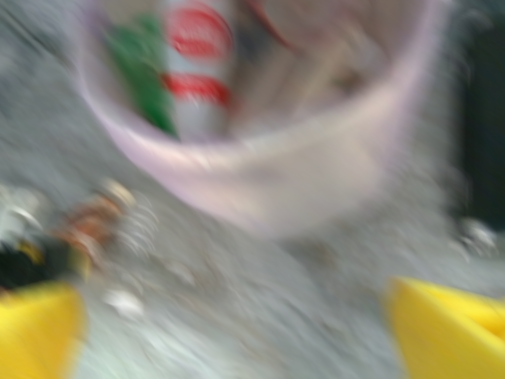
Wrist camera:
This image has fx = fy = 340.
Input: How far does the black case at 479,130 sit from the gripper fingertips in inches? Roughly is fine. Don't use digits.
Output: sixteen inches
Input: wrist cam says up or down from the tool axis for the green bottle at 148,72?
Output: up
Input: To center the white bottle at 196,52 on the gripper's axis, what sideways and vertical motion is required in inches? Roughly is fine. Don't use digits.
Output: one inch to the left, two inches up
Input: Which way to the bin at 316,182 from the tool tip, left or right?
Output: right
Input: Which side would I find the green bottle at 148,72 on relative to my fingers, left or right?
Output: left
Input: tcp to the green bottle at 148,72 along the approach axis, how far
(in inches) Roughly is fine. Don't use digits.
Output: nine inches
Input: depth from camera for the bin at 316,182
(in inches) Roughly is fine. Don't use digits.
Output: eight inches
